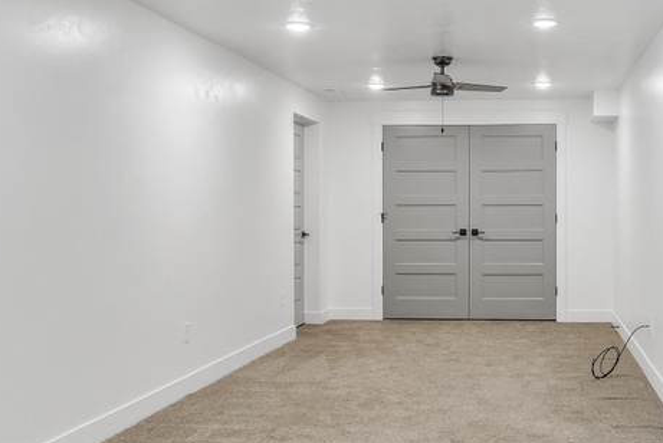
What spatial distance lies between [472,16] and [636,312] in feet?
10.1

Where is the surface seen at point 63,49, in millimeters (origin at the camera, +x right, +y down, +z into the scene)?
(-1259, -835, 4056)

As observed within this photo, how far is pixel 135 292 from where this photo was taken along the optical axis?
4693mm

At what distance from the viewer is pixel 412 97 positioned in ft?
26.4

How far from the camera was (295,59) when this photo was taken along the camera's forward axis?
6.13m

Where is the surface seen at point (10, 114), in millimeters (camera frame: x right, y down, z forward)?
(-1353, -465, 3673)

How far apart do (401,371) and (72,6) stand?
10.8ft

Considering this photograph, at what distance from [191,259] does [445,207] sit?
11.9ft

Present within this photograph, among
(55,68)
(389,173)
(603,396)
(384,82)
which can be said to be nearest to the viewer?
(55,68)

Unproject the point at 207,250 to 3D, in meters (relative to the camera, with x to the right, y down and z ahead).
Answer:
(-0.82, 0.21, 5.58)

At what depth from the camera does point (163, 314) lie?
5010 millimetres

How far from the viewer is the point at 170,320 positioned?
5097 millimetres

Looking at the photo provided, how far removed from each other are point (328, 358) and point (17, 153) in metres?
3.30

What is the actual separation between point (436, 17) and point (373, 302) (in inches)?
174

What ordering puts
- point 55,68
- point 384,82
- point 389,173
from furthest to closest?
point 389,173 > point 384,82 > point 55,68

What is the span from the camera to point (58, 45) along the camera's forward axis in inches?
158

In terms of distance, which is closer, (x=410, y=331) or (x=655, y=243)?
(x=655, y=243)

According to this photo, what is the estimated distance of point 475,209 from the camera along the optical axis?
26.8ft

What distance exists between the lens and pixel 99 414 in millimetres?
4352

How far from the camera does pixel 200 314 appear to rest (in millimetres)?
5503

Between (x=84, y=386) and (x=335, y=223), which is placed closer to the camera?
(x=84, y=386)

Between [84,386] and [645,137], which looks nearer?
[84,386]

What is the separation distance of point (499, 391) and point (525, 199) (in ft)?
11.2
